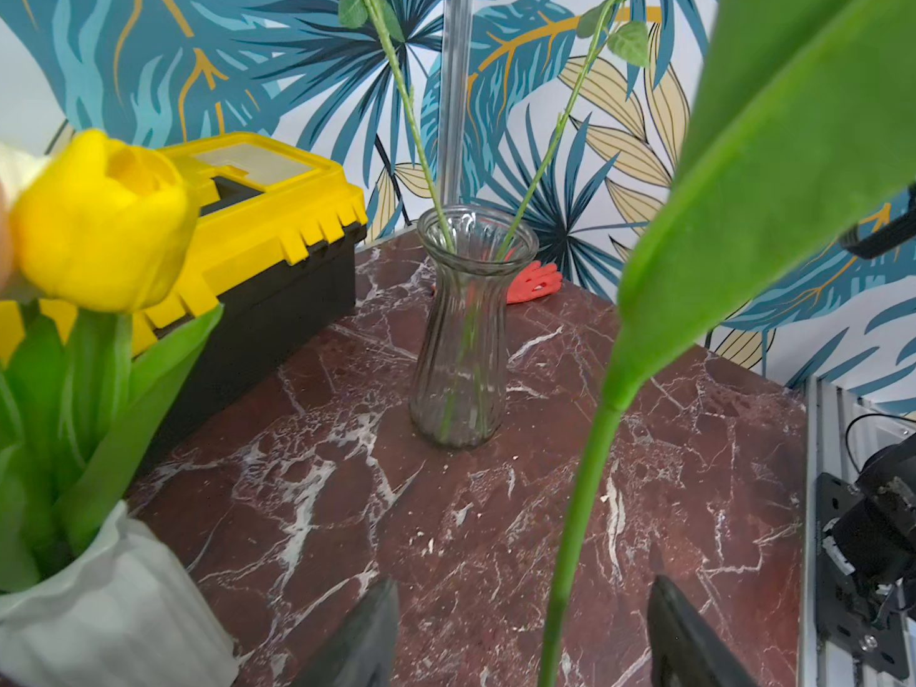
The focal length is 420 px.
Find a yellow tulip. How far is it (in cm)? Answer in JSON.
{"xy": [103, 220], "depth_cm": 10.7}
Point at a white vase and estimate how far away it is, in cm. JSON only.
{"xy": [115, 641], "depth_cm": 17.9}
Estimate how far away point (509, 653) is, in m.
0.323
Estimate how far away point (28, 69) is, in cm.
35.1
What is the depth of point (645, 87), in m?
0.619
